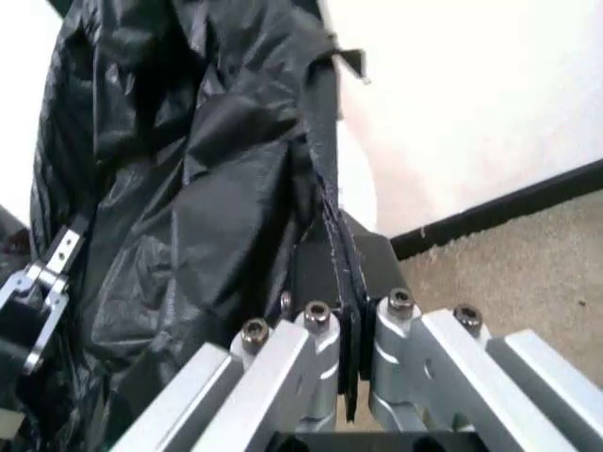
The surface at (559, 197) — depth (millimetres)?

I'd estimate 569 millimetres.

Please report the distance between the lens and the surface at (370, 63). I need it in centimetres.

About 45.2 centimetres.

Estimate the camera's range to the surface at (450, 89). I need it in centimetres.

Close to 46.9 centimetres.

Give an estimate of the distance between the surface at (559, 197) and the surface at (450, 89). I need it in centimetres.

About 30.0 centimetres.

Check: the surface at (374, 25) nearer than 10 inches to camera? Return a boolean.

false

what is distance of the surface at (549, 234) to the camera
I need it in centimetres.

The camera is 55.7 centimetres from the surface at (549, 234).

